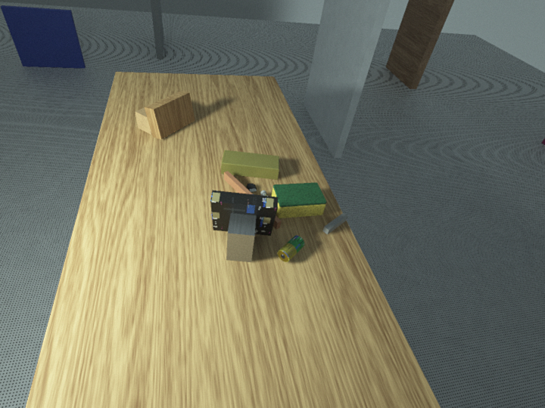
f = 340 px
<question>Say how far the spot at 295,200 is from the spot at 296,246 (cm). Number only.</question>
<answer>10.8</answer>
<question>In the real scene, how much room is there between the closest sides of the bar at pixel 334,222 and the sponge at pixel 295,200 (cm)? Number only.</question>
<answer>2.9</answer>
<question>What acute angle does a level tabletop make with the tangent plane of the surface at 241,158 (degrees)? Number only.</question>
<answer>0</answer>
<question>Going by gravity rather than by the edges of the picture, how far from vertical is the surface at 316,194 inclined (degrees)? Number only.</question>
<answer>90</answer>
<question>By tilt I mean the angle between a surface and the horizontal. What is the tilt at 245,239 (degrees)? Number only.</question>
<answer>89</answer>
